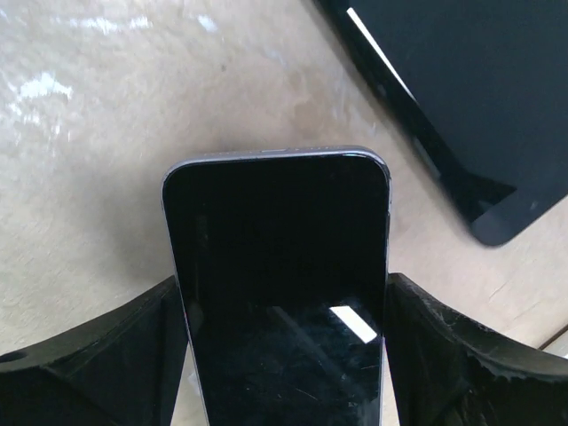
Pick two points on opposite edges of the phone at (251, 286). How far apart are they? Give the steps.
Actual size ≈ 6.7 cm
Edge pixels: (179, 286), (384, 286)
Size in pixels = 384 − 179 = 205 px
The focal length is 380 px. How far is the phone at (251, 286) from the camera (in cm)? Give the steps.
Depth = focal length × actual size / size in pixels = 380 × 6.7 / 205 = 12.4 cm
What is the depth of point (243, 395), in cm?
13.9
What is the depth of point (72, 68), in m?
0.111
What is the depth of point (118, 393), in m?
0.084
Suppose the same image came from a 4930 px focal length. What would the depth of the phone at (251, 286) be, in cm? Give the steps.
Depth = focal length × actual size / size in pixels = 4930 × 6.7 / 205 = 161.1 cm
